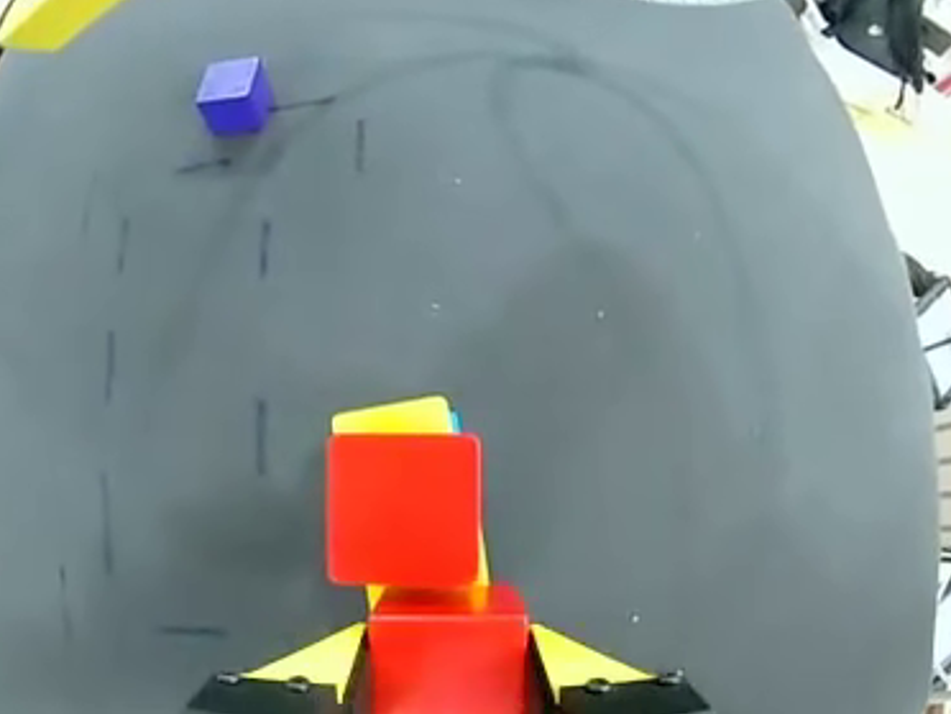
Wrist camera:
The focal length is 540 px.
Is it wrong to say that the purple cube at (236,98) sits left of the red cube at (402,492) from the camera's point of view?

No.

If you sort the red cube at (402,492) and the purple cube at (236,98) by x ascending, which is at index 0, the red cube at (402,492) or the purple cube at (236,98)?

The purple cube.

